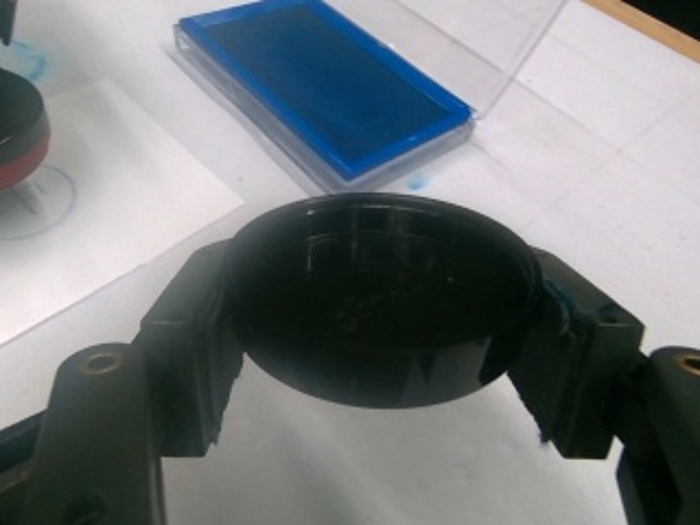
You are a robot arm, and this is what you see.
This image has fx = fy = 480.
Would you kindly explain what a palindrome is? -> A palindrome is a word or phrase that reads the same forwards and backwards, such as "level".
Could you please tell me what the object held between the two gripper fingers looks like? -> A round, shallow black dish or lid
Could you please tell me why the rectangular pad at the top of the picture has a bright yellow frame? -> The frame of that rectangular pad is actually blue, not yellow.
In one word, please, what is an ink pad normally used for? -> Stamping
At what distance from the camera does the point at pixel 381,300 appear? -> 10.4 centimetres
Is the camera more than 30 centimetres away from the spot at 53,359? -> no
